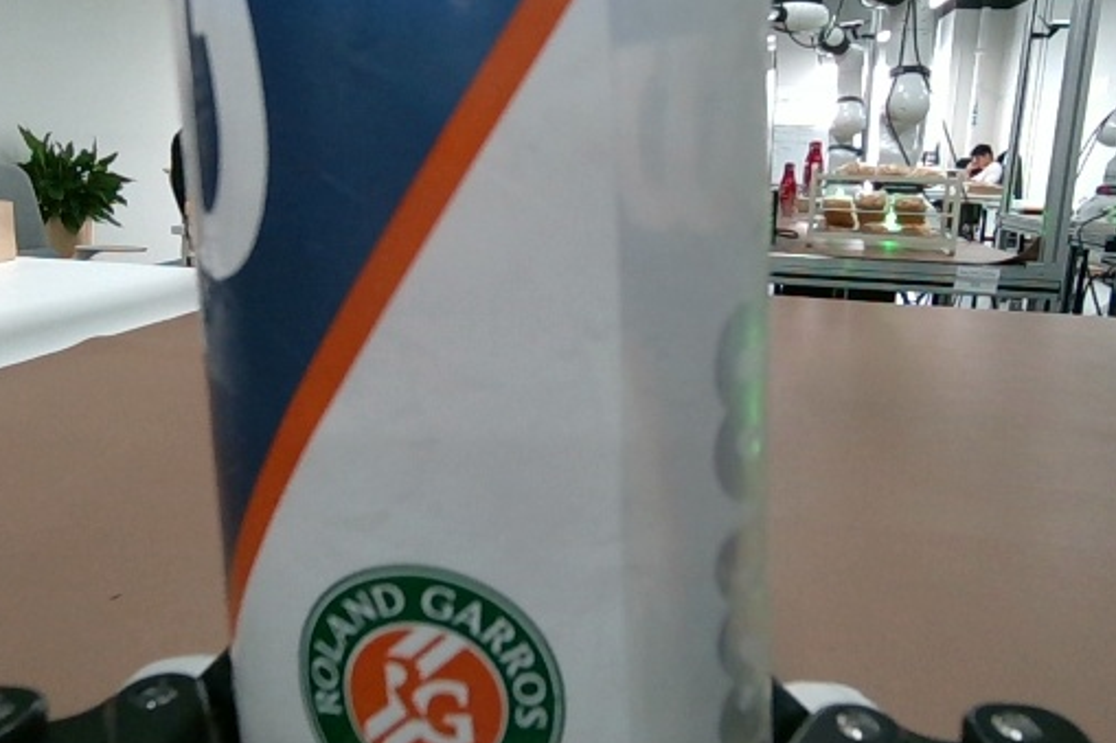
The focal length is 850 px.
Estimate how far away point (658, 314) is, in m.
0.089
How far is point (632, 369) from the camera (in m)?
0.089
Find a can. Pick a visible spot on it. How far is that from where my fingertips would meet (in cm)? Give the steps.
Where the fingertips would meet: at (499, 641), depth ≈ 16.4 cm
Can: at (470, 9), depth ≈ 8.0 cm
Ahead = object depth - fingertip depth = 8.0 - 16.4 = -8.4 cm
Right of the fingertips ≈ 0.3 cm
Down from the fingertips ≈ -9.1 cm
Total distance = sqrt(ahead^2 + right^2 + down^2) = sqrt((-8.4)^2 + 0.3^2 + (-9.1)^2) = 12.4 cm
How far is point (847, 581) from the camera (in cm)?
36.8
